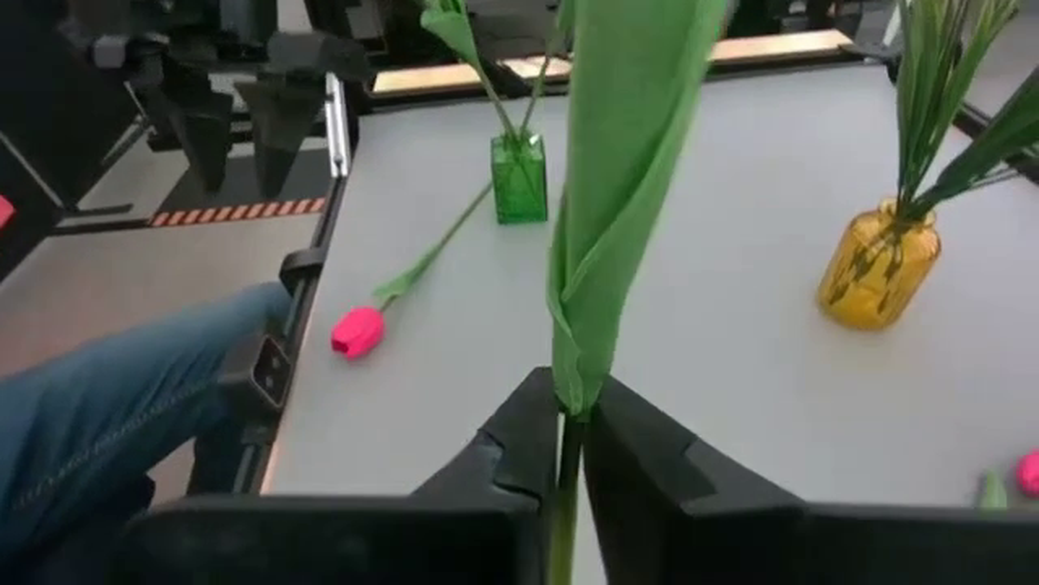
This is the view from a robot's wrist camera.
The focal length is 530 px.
A robot ignoring depth compares the image sizes of the long leaf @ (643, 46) and the green vase. Would it overestimate or underestimate the true size of the green vase relative to the long leaf? Answer in JSON. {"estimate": "underestimate"}
In 'the long leaf is ___ the camera than the green vase', which phrase, farther from or closer to, would make the sentence wrong? Answer in JSON. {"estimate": "farther from"}
